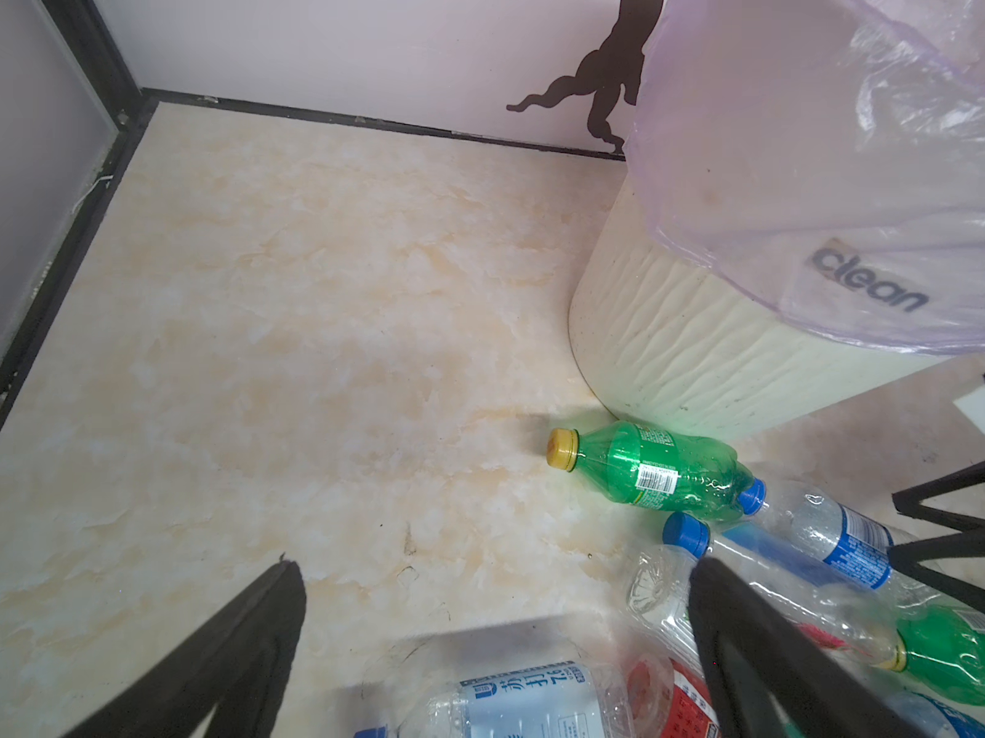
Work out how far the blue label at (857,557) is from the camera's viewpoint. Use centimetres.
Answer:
32.2 cm
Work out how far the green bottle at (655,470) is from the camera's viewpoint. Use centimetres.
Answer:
31.2 cm
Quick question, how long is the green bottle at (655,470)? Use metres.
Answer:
0.167 m
